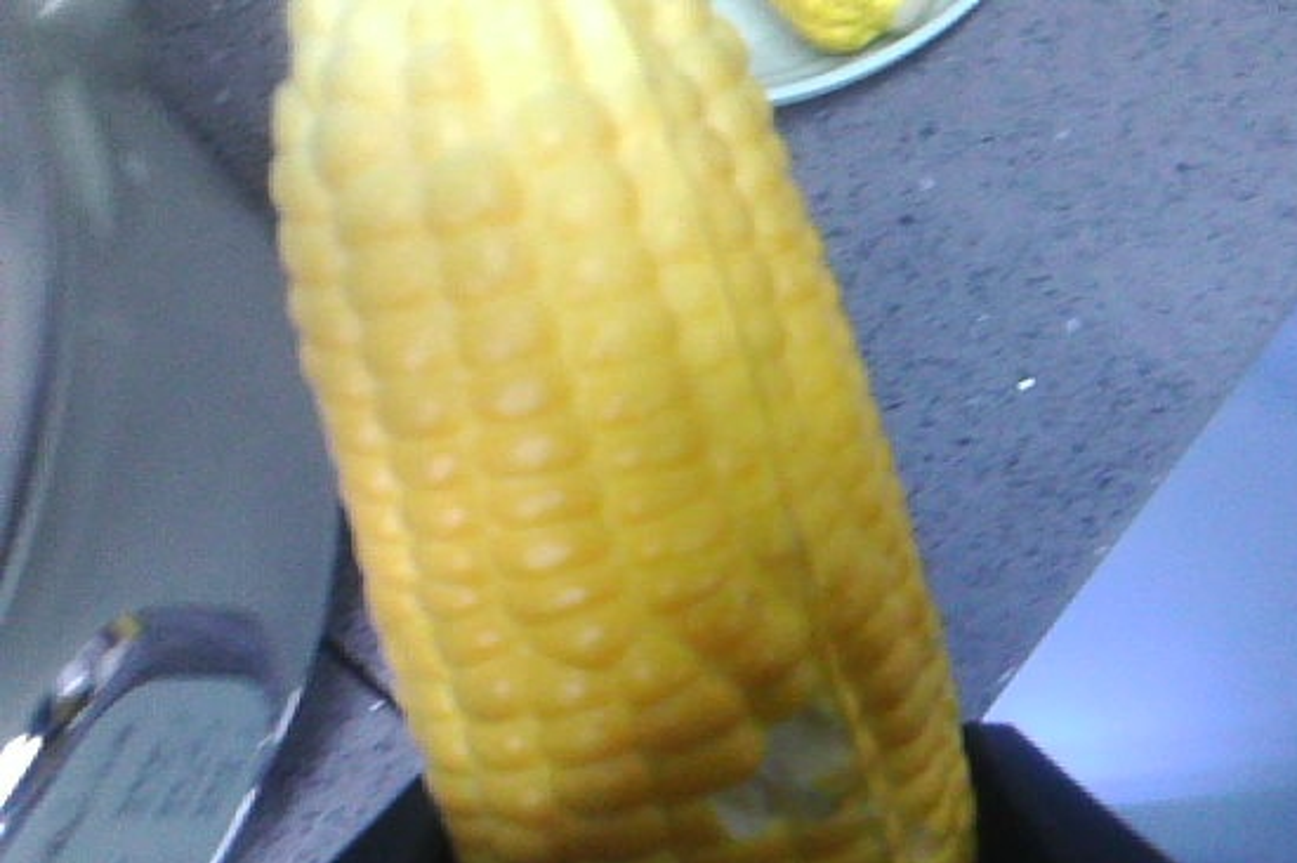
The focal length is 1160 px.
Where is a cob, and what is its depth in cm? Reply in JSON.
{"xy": [652, 607], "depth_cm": 8.3}
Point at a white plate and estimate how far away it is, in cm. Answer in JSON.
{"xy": [793, 71], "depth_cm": 31.5}
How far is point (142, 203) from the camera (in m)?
0.184
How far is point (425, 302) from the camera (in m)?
0.080
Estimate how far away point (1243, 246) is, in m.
0.314
